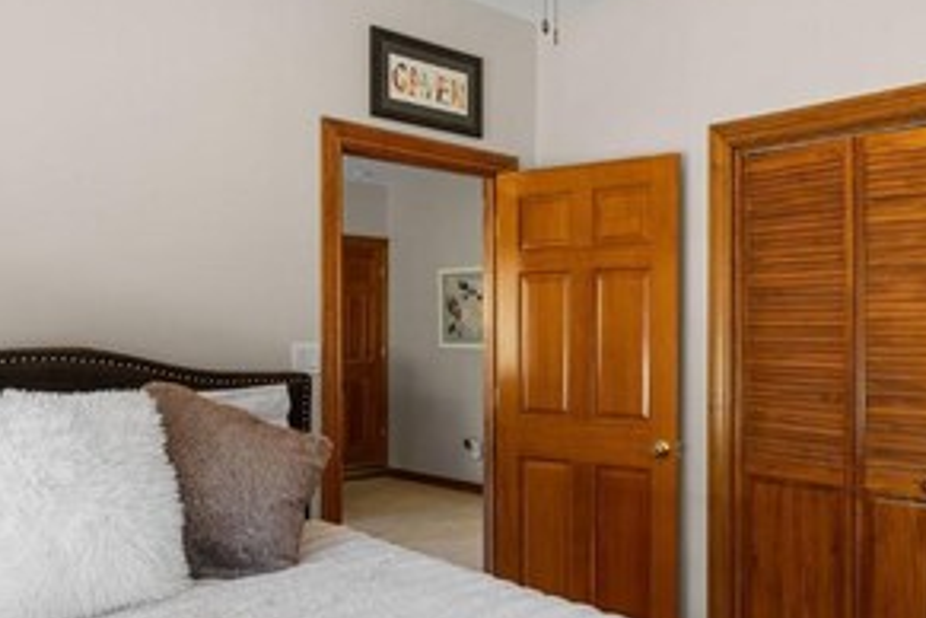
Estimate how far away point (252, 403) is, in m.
2.473
